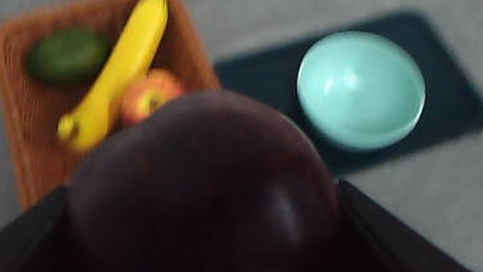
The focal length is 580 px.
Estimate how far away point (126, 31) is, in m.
0.591
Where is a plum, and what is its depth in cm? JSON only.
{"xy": [201, 227], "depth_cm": 9.1}
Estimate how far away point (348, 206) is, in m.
0.108
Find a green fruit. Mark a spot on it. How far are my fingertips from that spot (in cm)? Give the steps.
Where the fingertips would meet: at (210, 200), depth ≈ 12.3 cm
Green fruit: at (66, 55), depth ≈ 57.4 cm
Forward = object depth - fingertip depth = 57.4 - 12.3 = 45.1 cm
Right of the fingertips ≈ -13.9 cm
Down from the fingertips ≈ -3.5 cm
Total distance = √(forward² + right² + down²) = √(45.1² + (-13.9)² + (-3.5)²) = 47.3 cm
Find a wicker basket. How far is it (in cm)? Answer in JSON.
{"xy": [31, 123], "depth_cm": 55.3}
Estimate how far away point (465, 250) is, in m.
0.539
